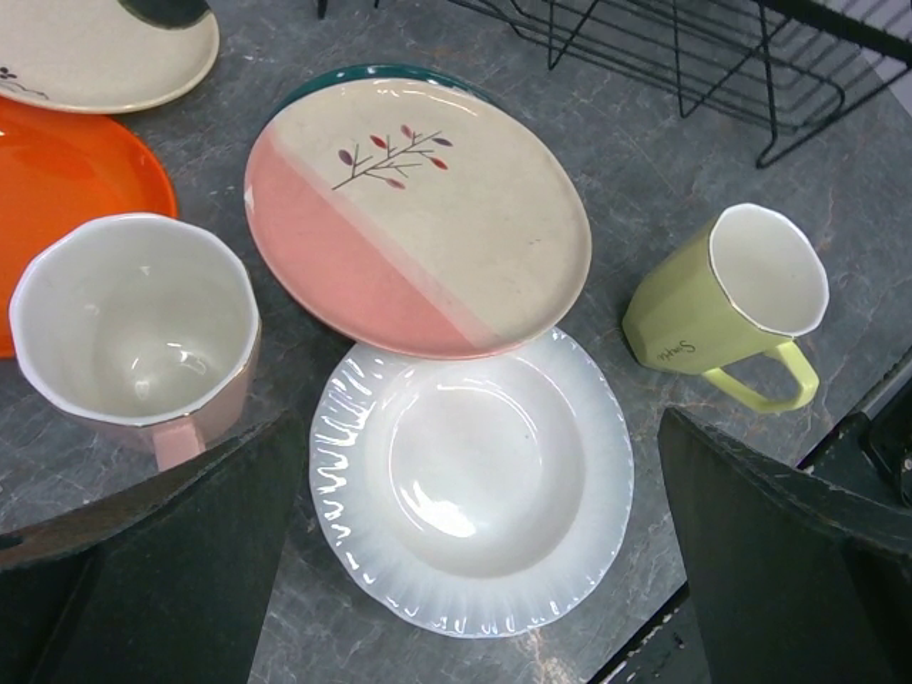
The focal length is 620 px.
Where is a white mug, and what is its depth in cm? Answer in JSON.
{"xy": [133, 305], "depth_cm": 27.5}
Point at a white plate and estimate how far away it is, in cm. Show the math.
Pixel: (472, 459)
Edge pixels: (314, 500), (632, 474)
Apparent size = √((632 − 314)² + (500 − 474)²) = 319 px
Real size ≈ 17.9 cm
Distance = focal length × real size / apparent size = 620 × 17.9 / 319 = 34.8 cm
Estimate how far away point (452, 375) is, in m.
0.362
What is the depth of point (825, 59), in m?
0.640
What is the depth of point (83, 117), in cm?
33.5
